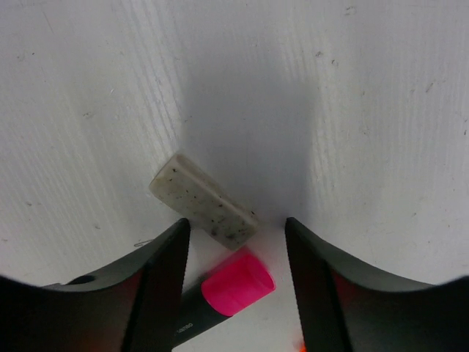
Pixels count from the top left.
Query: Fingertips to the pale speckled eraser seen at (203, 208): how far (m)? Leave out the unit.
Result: 0.020
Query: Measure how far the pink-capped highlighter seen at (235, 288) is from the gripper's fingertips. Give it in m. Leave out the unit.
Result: 0.038
